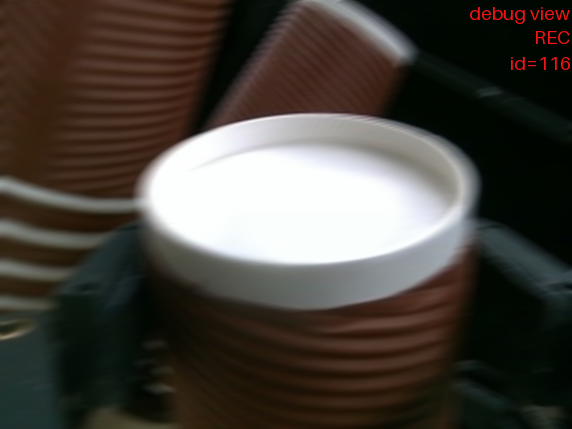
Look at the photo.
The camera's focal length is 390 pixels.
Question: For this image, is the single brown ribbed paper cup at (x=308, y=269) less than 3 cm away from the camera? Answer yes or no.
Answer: No.

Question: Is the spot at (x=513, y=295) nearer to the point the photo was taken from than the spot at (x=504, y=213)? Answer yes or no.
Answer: Yes.

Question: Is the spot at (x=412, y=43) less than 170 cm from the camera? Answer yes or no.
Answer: Yes.

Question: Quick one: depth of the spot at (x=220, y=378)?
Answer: Depth: 6.6 cm.

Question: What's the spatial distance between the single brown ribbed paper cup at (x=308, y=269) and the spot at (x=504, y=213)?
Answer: 122.3 cm

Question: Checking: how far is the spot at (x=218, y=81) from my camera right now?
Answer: Its depth is about 146.3 cm.

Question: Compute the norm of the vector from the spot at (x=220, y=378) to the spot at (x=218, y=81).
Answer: Best guess: 151.5 cm.

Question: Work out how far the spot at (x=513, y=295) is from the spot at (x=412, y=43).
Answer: approx 136.8 cm

